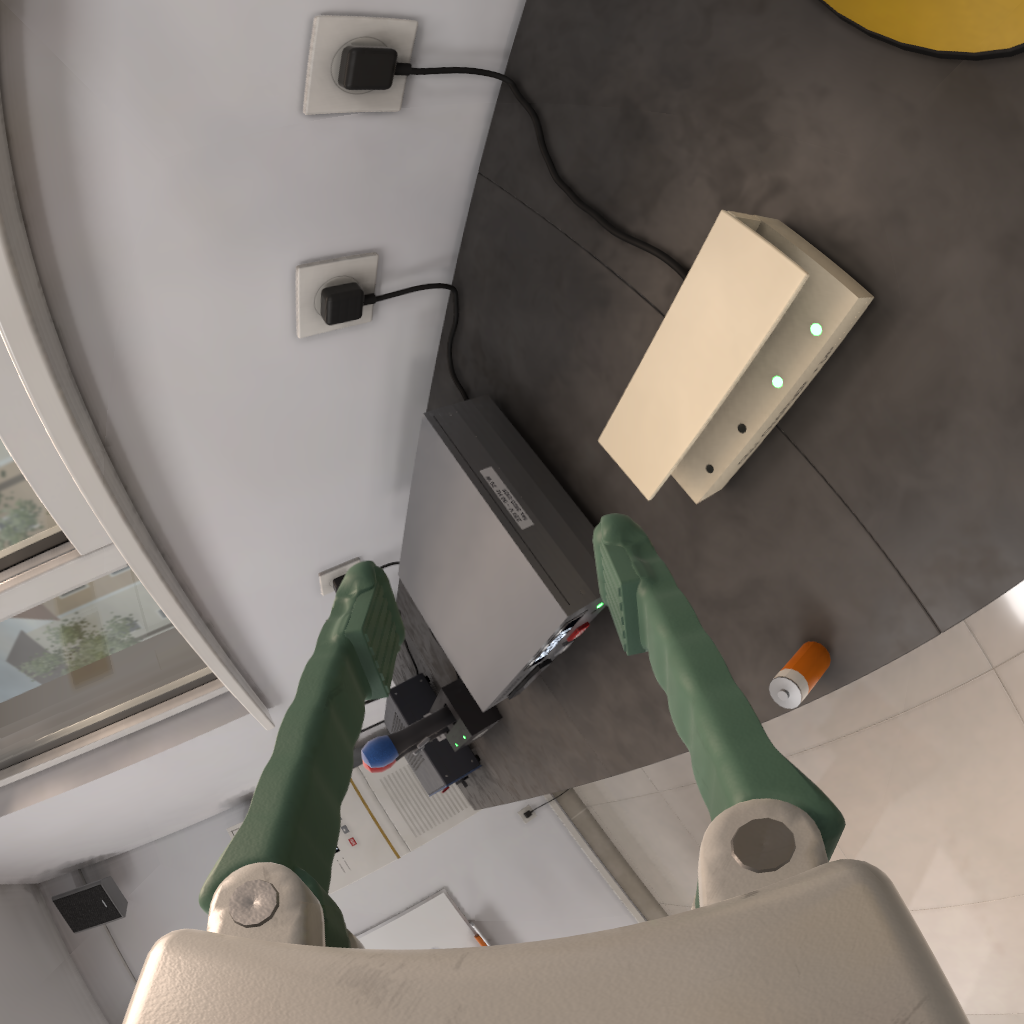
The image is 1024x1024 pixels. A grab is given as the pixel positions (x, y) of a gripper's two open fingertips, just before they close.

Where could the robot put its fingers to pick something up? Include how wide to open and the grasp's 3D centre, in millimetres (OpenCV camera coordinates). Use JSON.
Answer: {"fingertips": [[779, 649], [828, 691]], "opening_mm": 47, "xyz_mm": [201, 109, 308]}

